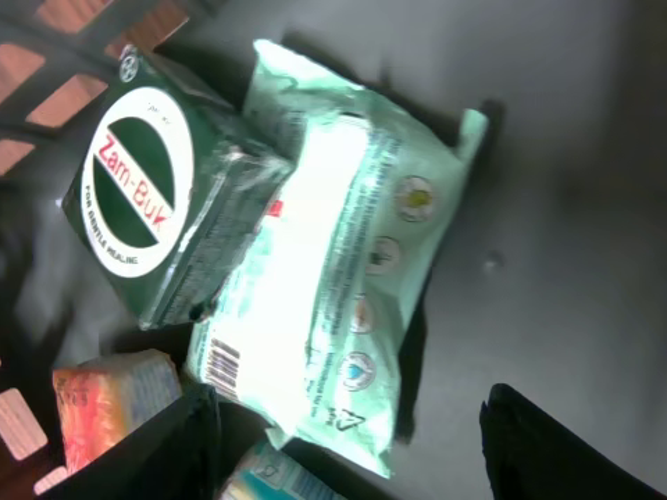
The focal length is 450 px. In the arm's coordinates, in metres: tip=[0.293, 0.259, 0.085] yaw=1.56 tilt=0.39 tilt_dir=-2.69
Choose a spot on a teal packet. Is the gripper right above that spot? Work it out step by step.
Teal packet: pixel (338, 352)
Where the gripper would land: (368, 348)
Gap right in the image: about -0.008 m
Gap up in the image: about -0.001 m
Image right, in the arm's axes = (cos(yaw), sin(yaw)) = (cos(1.56), sin(1.56)) = (0.011, 1.000)
Image up, in the arm's axes = (-sin(yaw), cos(yaw)) = (-1.000, 0.011)
Move = gap right * image right + gap up * image up = -0.008 * (0.011, 1.000) + (-0.001) * (-1.000, 0.011) = (0.001, -0.008) m
Goal = tip + move = (0.293, 0.259) + (0.001, -0.008) = (0.294, 0.251) m
Distance to move = sqrt(0.001^2 + (-0.008)^2) = 0.008 m
Lined up (within 0.02 m)? 0.008 < 0.02, so yes
